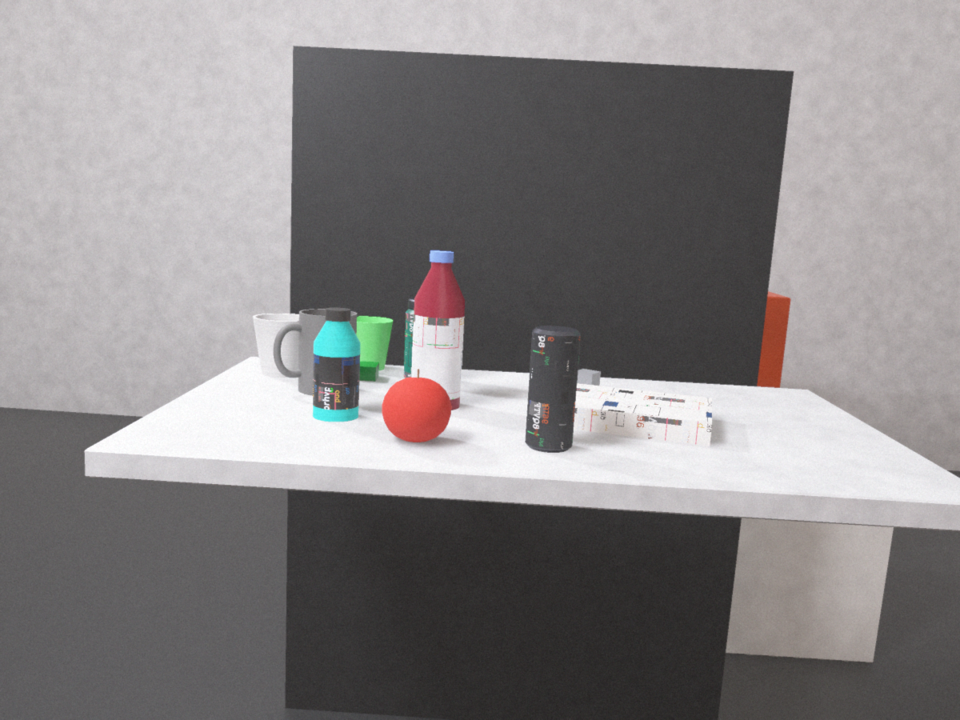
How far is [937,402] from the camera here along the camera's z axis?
149.95 inches

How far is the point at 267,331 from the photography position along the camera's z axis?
46.14 inches

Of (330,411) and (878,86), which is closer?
(330,411)

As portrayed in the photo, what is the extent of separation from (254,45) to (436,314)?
10.349ft

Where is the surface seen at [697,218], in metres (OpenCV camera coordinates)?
(0.417, -0.271, 1.558)

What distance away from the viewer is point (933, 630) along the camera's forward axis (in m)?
2.283

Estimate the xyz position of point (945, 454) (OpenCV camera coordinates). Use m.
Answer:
(2.207, 0.446, 3.850)

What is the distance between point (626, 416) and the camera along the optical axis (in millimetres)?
971

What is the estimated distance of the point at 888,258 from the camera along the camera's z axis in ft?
12.158

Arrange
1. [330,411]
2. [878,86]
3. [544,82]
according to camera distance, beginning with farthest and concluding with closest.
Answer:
1. [878,86]
2. [544,82]
3. [330,411]

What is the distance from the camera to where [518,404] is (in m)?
1.107

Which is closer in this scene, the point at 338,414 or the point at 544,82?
the point at 338,414

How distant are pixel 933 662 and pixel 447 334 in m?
1.825

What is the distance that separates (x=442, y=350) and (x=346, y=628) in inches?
37.17

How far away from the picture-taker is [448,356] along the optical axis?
103.4 cm

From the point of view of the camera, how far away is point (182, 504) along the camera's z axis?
2.910m

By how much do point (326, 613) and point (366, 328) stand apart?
30.36 inches
